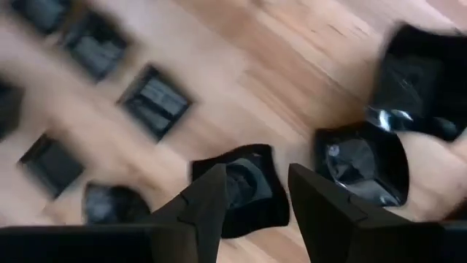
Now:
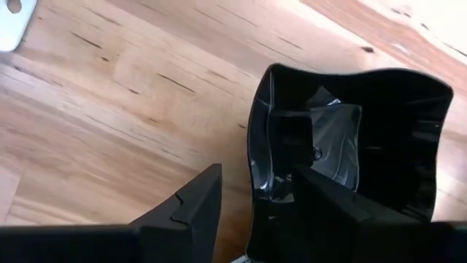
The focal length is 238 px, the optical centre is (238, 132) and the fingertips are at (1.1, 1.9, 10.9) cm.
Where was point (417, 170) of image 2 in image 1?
out of view
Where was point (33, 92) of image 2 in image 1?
[271, 25]
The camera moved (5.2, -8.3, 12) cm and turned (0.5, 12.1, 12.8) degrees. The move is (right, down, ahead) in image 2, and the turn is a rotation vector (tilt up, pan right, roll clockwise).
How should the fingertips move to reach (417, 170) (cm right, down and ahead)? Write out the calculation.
Same point in image 1: out of view, so can't triangulate
Depth by eye ≈ 10.8 cm
Right of the camera = (x − centre x) × depth ÷ focal length = (417 − 238) × 10.8 ÷ 238 = 8.1 cm
Down from the camera = (y − centre y) × depth ÷ focal length = (170 − 132) × 10.8 ÷ 238 = 1.7 cm
Offset = (right, down, depth) − fingertips = (8.1, 1.7, 10.8) − (1.1, 1.9, 10.9) = (7.0, -0.2, -0.1) cm
Is that point where the fingertips would close? no
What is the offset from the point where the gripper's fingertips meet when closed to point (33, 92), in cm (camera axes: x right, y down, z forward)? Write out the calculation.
Same point in image 1: (271, 25)
Lens distortion: small
With the camera's turn undone = (271, 25) rotated by (-0.5, -12.1, -12.8) degrees = (197, 28)
Disparity in x = 197 − 33 = 164 px
Pixels from centre = 197 − 238 = -41 px
Depth = (focal length × move right − pixels from centre × move ahead) ÷ disparity = (238 × 5.2 − (-41) × 12) ÷ 164 = (1237.6 − (-492)) ÷ 164 = 1729.6 ÷ 164 = 10.5 cm
Right of the camera ≈ -9.2 cm
Down from the camera ≈ -1.8 cm
Offset = (right, down, depth) − fingertips = (-9.2, -1.8, 10.5) − (1.1, 1.9, 10.9) = (-10.3, -3.7, -0.4) cm
Is that point where the fingertips would close? no
